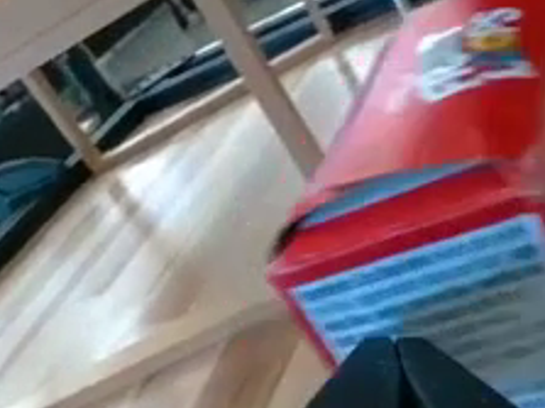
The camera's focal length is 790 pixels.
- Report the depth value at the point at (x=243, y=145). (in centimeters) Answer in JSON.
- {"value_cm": 57.7}
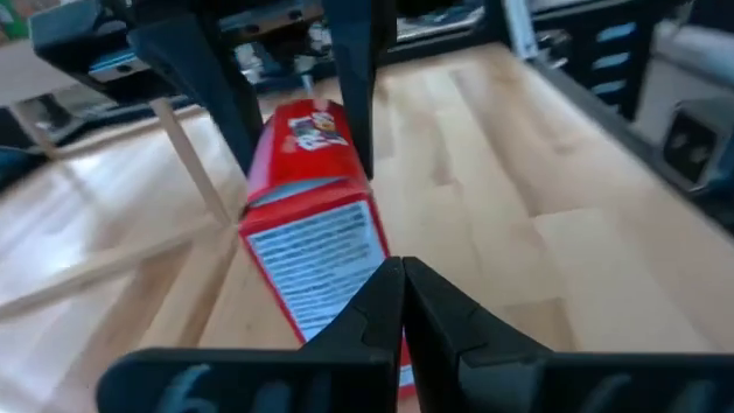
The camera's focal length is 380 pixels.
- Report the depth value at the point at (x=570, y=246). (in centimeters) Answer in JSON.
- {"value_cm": 22.6}
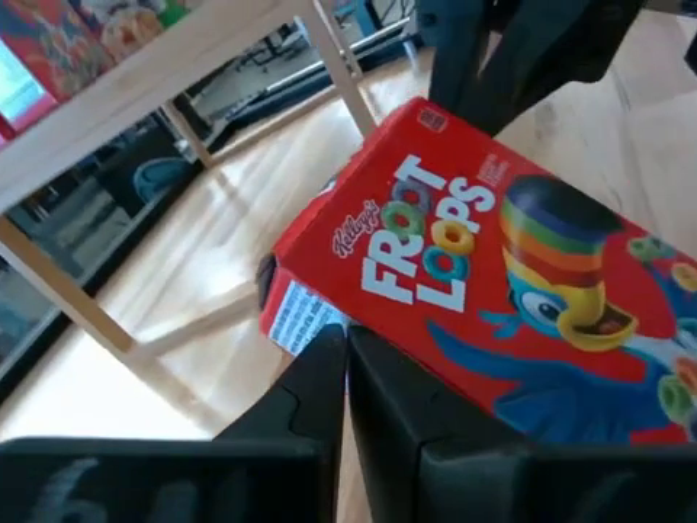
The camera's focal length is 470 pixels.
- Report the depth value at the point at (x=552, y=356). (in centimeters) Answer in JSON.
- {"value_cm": 10.4}
